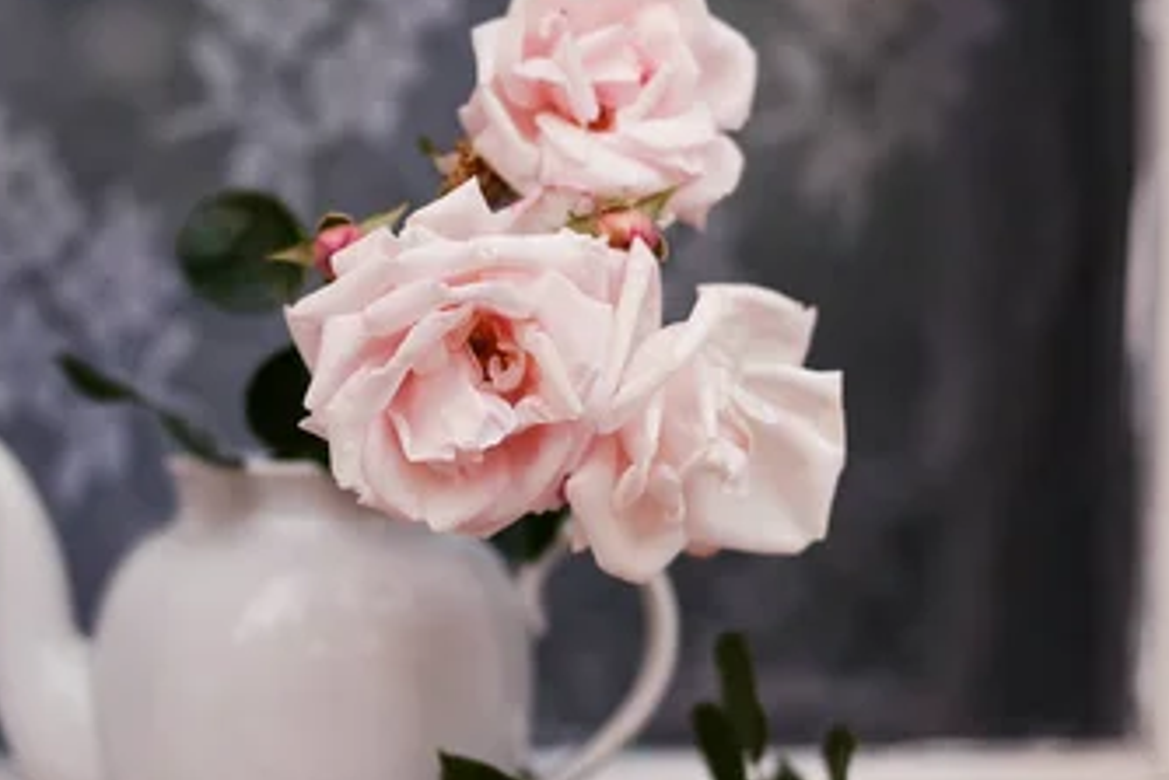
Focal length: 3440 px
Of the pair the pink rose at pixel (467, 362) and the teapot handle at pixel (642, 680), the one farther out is the teapot handle.
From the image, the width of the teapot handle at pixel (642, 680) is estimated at 3.9 cm.
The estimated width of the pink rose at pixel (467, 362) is 8.3 cm.
